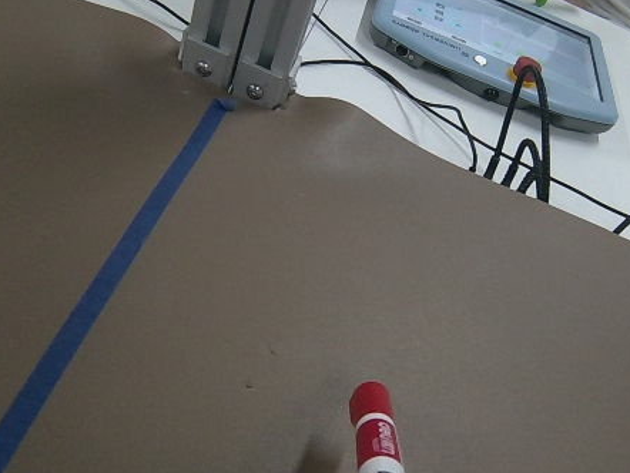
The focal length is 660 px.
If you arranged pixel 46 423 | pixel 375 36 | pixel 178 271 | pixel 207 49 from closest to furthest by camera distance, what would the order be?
pixel 46 423, pixel 178 271, pixel 207 49, pixel 375 36

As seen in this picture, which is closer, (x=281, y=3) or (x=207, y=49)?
(x=281, y=3)

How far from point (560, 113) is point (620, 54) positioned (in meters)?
0.32

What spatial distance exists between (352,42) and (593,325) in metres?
0.45

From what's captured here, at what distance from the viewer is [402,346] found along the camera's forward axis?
12.68 inches

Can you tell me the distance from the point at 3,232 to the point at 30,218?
13 mm

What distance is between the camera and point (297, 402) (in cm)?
28.4

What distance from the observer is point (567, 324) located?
14.58 inches

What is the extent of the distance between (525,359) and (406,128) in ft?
1.14

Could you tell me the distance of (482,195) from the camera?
426 mm

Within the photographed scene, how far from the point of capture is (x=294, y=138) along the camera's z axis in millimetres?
401

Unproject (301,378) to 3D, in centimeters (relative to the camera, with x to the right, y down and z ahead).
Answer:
(-0.6, 6.3, 29.2)

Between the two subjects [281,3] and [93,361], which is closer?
[93,361]

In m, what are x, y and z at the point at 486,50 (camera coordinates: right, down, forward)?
(0.195, -0.212, 0.747)

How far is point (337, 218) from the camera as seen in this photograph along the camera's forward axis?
368 millimetres

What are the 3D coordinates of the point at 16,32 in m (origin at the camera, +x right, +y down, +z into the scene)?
(-0.170, -0.117, 0.388)

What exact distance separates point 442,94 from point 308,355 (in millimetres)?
475

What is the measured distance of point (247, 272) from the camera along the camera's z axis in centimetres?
32.3

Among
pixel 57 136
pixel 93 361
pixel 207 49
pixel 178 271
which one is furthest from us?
pixel 207 49

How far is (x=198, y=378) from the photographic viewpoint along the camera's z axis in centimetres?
27.7

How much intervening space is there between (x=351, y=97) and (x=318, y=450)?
441 millimetres

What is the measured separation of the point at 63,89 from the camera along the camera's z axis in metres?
0.37
